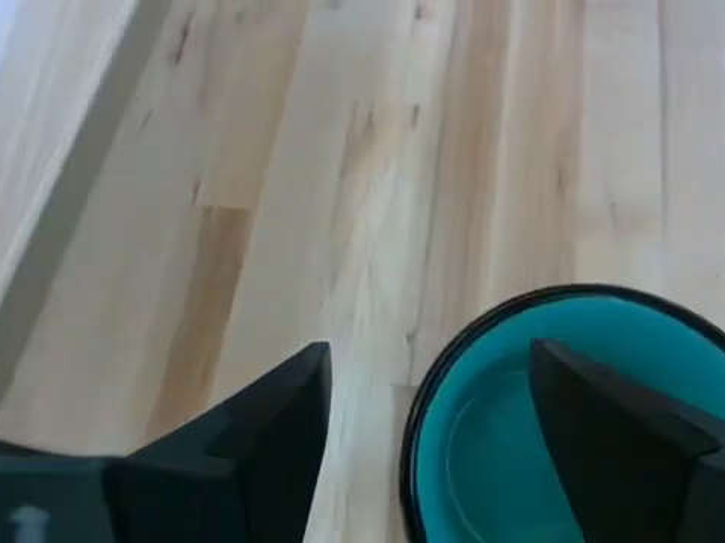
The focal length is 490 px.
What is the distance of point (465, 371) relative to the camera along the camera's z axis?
0.154 meters

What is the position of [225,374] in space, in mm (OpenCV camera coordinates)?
(-70, 53, 255)

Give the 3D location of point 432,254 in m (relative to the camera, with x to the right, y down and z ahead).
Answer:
(0.038, -0.009, 0.262)

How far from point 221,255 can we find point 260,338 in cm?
5.5

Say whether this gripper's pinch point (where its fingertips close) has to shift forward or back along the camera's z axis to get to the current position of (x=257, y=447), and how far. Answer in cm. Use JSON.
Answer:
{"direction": "back", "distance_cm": 4.6}

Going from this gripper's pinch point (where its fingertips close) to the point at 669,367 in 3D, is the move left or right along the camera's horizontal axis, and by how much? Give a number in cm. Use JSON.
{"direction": "right", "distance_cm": 8.4}

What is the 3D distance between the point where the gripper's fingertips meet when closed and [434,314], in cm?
14.4

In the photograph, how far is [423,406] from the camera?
0.143 metres

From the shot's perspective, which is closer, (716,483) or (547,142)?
(716,483)

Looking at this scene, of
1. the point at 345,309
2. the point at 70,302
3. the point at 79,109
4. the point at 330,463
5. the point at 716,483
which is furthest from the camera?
the point at 70,302

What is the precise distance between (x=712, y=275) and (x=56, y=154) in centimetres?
28.0

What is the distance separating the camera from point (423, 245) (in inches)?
10.42

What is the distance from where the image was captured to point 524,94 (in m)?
0.288

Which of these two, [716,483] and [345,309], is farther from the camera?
[345,309]

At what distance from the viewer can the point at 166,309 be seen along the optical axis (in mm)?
271

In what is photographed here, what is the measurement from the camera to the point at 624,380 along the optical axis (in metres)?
0.081

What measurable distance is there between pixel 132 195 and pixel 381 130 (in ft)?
0.507

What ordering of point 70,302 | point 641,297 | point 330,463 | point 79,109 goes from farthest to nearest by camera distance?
1. point 70,302
2. point 330,463
3. point 641,297
4. point 79,109

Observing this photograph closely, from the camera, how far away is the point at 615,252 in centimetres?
24.9

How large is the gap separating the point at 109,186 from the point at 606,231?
0.289 meters

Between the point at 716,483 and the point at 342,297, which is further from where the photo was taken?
the point at 342,297

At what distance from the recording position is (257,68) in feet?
1.049

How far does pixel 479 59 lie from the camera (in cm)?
30.0

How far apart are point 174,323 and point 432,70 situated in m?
0.213

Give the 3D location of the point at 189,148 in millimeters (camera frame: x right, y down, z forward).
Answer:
(-106, -76, 305)

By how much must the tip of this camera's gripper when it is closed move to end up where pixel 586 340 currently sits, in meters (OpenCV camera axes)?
(0.059, 0.002, 0.049)

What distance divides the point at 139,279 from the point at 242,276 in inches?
2.35
